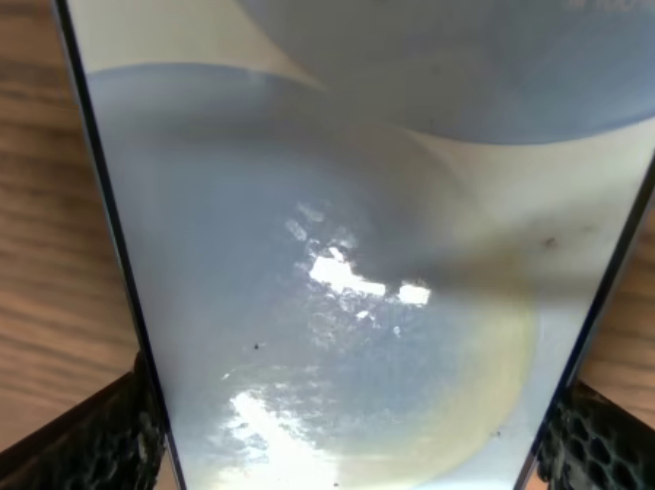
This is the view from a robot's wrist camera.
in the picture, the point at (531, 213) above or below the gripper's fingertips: above
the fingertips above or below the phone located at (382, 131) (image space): below
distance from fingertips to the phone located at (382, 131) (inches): 2.2
